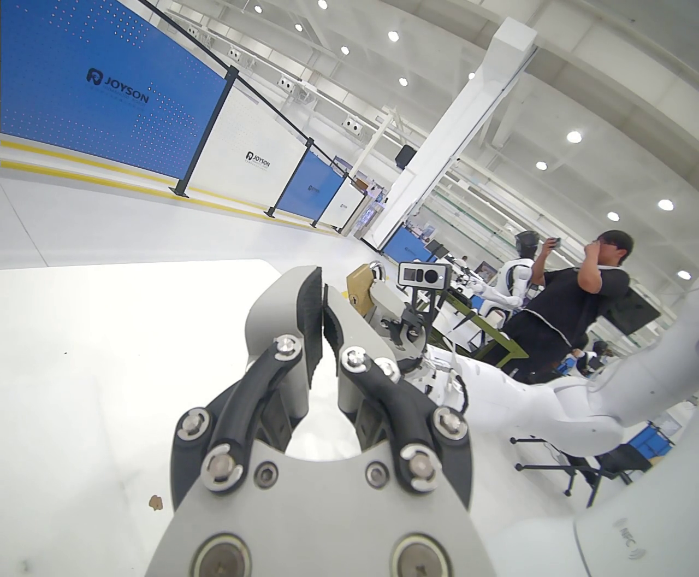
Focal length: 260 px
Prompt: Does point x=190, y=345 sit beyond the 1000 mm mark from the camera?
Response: No.

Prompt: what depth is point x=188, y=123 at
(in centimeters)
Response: Its depth is about 204.5 cm.

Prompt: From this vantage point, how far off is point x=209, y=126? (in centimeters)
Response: About 220.1 cm from the camera.

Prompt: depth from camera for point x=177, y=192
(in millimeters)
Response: Looks like 2335 mm.

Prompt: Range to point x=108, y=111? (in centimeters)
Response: About 156.5 cm.

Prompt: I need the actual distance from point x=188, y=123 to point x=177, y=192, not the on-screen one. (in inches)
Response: It's about 23.3 in.

